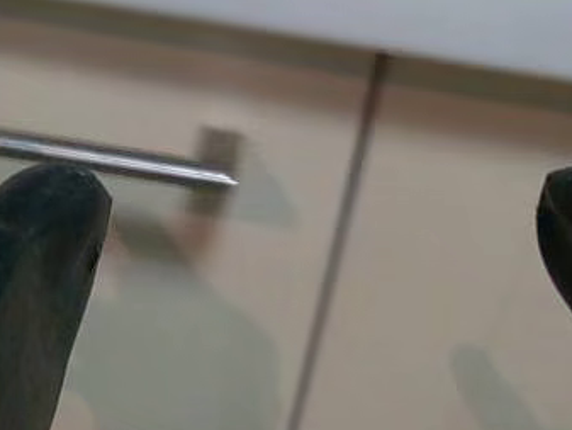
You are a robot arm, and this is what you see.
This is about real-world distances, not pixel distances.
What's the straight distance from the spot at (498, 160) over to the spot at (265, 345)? 5.3 in
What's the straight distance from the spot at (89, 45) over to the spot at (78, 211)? 6.4 in
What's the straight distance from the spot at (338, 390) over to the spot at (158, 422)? 3.8 in
